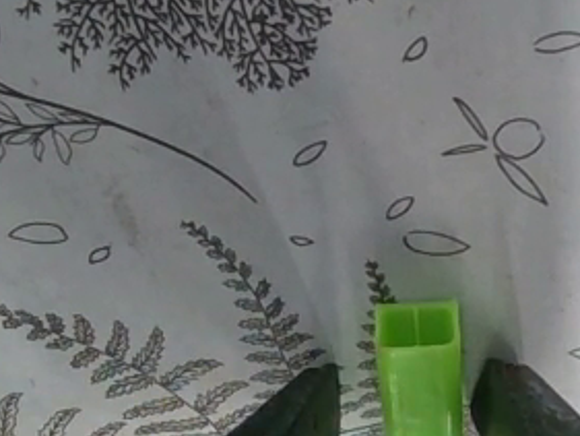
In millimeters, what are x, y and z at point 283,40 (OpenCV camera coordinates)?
(0, -23, 120)

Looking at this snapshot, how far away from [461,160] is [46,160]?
5.9 centimetres

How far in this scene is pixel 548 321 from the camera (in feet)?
0.455

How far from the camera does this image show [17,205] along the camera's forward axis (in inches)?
5.45

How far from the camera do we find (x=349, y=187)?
13.0cm

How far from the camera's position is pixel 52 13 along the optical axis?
0.401 feet

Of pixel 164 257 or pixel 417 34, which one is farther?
pixel 164 257

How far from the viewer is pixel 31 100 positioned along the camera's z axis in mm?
129

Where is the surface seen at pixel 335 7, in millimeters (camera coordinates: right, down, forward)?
(6, -27, 117)

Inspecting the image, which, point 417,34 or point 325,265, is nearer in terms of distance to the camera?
point 417,34

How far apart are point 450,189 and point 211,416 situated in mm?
61

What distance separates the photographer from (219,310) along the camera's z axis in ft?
0.474

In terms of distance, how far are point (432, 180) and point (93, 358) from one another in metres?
0.065

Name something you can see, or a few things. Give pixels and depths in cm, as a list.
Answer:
- green cap [415, 368]: 13.3 cm

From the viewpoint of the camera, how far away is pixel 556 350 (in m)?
0.141

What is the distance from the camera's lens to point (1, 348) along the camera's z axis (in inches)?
6.04

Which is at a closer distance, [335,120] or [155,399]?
[335,120]

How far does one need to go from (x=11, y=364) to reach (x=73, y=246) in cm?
2.8
